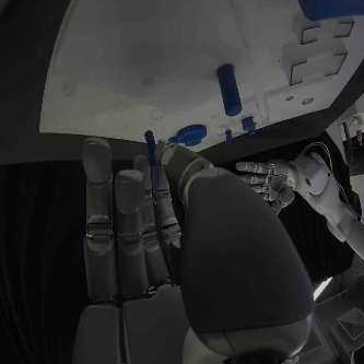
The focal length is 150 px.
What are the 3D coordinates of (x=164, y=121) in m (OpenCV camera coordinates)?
(-0.029, -0.078, 0.232)

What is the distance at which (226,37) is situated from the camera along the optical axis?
0.101m

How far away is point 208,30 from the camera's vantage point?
0.308 ft

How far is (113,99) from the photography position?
0.152 metres

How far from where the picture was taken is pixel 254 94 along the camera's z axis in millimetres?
192

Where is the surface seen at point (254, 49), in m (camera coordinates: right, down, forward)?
(0.069, -0.109, 0.115)

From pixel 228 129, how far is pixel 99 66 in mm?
276

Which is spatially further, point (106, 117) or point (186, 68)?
point (106, 117)

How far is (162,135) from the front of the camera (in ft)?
0.929

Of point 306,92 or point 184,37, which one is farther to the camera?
point 306,92

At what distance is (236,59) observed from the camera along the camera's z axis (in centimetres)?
12.6

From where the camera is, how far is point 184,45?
10.4 centimetres

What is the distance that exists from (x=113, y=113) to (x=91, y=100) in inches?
1.52

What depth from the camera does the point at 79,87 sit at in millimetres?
117

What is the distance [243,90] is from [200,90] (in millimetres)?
64

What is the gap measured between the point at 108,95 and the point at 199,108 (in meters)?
0.127

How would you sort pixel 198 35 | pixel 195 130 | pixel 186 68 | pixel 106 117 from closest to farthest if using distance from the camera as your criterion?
pixel 198 35
pixel 186 68
pixel 106 117
pixel 195 130
